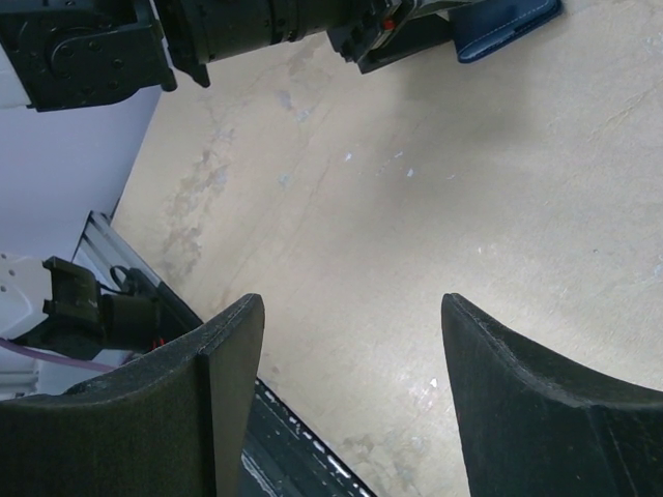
- how far away is the spot at (7, 281) from the camera in this shot
Reply in plain English.
- The spot at (7, 281) sits about 39.7 cm away.
- The spot at (555, 297) and the spot at (27, 375): how much farther off is the second one? Reply in plain English.
- Close to 47.5 cm.
- Which of these is closer to the viewer: the spot at (625, 112) or the spot at (81, 398)? Reply in plain English.
- The spot at (81, 398) is nearer the lens.
- Is the spot at (455, 71) farther from the camera than the spot at (56, 381), or is it the other way around? Reply in plain English.
- Probably the spot at (56, 381).
- dist the spot at (27, 375) to the spot at (81, 398)? Reply in plain English.
- Straight line: 84.2 cm.
- Based on this photo, what's the distance between the spot at (56, 381) and the spot at (555, 297)? Reply in plain English.
- ~72.5 cm
